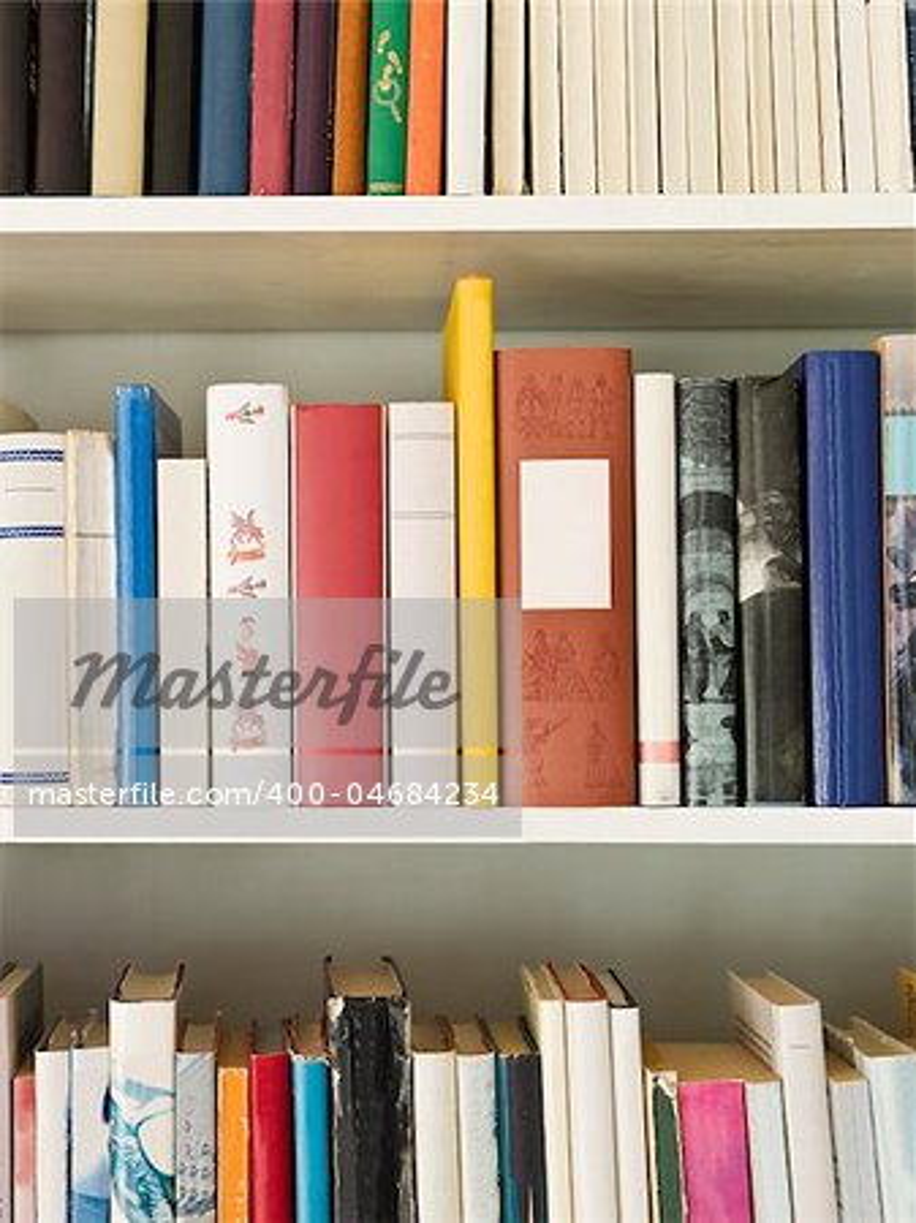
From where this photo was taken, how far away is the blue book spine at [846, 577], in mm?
1310
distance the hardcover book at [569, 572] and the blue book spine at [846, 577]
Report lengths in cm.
14
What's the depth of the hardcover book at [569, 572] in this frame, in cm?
132
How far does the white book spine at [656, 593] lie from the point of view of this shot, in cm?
132
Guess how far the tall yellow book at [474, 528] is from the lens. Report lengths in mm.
1318
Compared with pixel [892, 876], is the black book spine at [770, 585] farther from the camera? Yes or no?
no
